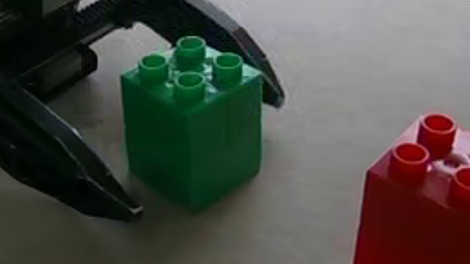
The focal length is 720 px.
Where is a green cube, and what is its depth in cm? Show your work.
Location: (192, 96)
Endpoints: (191, 37), (191, 208)
Size in pixels = 208 - 37 = 171 px
True size: about 5.6 cm
Depth = focal length * true size / size in pixels = 720 * 5.6 / 171 = 23.6 cm
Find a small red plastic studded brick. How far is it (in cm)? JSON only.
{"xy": [425, 250], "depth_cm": 18.3}
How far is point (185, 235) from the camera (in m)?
0.229
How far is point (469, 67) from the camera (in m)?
0.298
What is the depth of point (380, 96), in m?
0.283
